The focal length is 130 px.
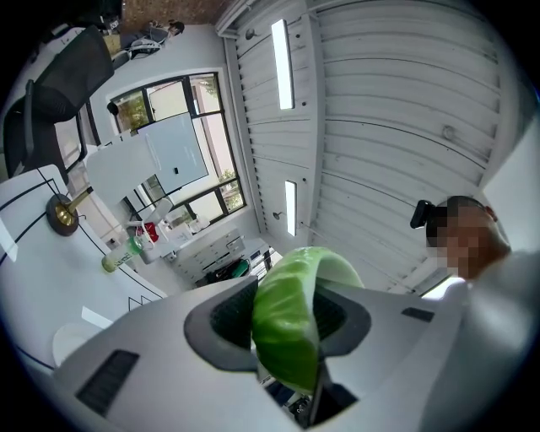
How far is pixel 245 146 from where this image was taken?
2631mm

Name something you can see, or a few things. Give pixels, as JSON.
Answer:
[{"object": "vegetable", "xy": [291, 325]}]

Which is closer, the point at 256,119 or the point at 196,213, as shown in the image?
the point at 256,119

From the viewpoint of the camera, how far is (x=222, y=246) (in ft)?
9.658

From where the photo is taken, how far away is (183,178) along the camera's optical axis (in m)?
1.898

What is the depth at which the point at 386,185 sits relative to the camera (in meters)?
1.124

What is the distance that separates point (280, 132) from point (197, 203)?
2.410 meters

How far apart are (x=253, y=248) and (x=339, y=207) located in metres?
3.481

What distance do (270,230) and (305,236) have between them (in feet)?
5.815

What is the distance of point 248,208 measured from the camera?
3.646 meters

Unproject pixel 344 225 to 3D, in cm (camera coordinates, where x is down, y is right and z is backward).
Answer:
(17.4, 114.6, -184.9)

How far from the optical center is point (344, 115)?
3.552 ft

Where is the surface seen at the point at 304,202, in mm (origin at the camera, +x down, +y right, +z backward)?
(-234, 592, -2303)

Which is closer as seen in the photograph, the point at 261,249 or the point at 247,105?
the point at 247,105

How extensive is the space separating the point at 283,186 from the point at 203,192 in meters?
1.862

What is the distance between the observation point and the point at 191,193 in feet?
8.627

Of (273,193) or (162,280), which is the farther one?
(273,193)

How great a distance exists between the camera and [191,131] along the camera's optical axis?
64.49 inches
